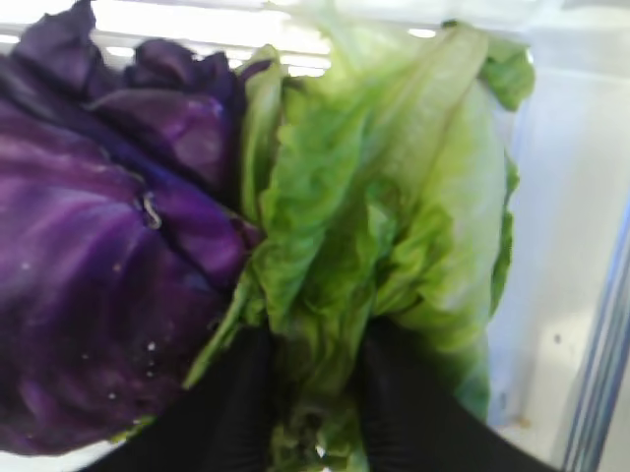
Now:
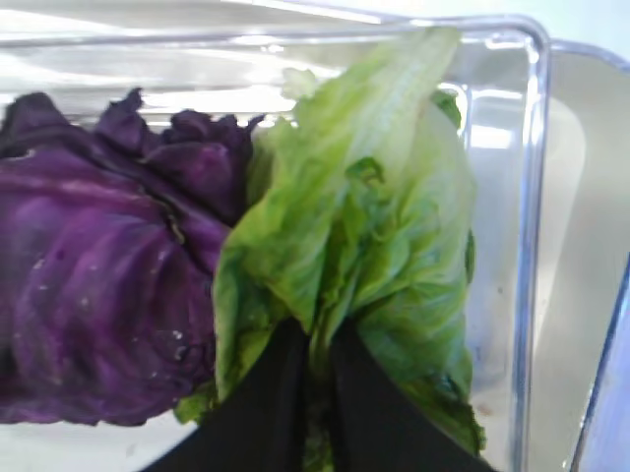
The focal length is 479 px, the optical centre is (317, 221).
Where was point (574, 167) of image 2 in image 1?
out of view
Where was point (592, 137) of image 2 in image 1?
out of view
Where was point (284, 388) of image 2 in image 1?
on the gripper
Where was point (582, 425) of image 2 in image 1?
out of view
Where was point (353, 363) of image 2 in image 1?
on the gripper
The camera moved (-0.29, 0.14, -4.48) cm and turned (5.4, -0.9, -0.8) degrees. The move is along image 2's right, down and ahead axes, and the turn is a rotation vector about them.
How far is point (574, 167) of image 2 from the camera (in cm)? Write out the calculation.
Same point in image 1: out of view, so can't triangulate
Estimated depth ≈ 16.3 cm
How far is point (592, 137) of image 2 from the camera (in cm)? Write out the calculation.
Same point in image 1: out of view, so can't triangulate
Estimated depth ≈ 16.1 cm
